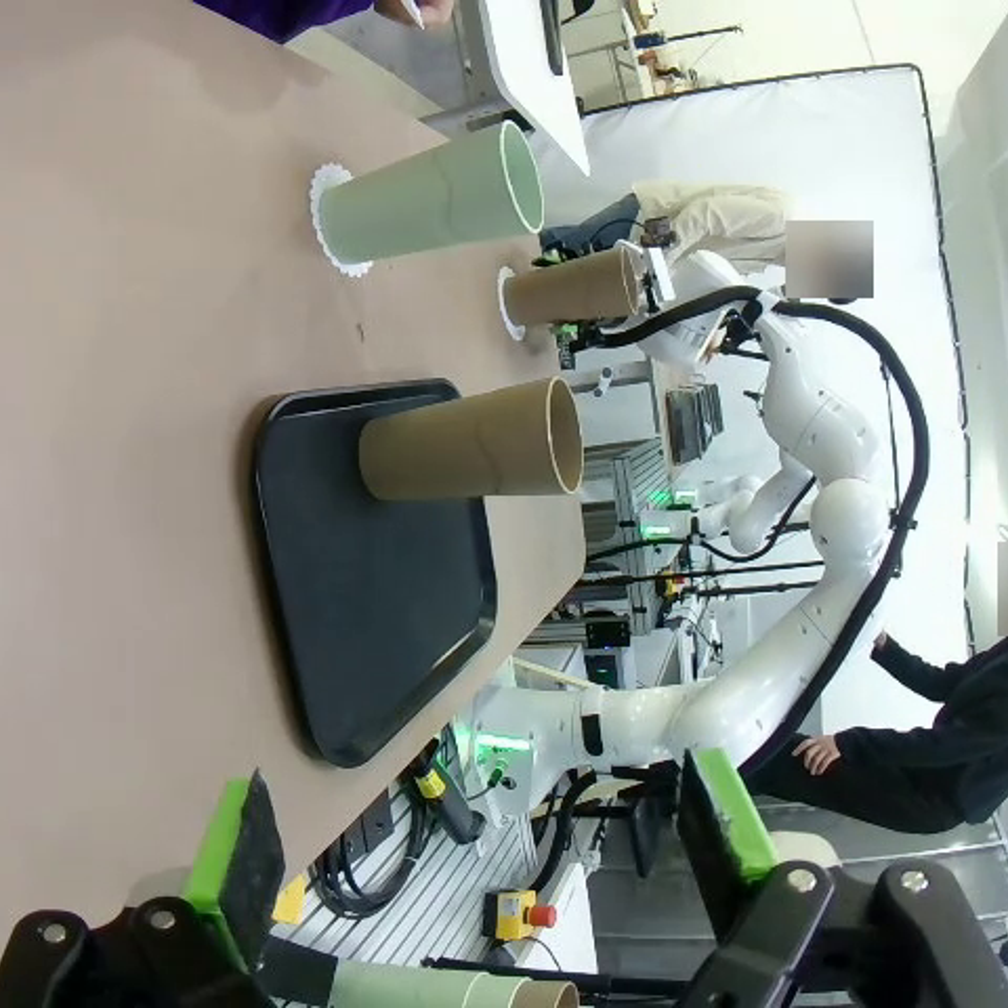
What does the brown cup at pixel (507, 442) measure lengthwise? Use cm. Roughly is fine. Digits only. 17
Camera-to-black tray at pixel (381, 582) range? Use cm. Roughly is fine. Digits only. 59
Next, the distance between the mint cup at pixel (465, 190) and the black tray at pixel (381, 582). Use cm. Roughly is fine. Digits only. 30
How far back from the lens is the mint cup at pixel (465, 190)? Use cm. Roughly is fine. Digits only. 50
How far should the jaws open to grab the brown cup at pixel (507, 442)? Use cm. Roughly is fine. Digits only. 7
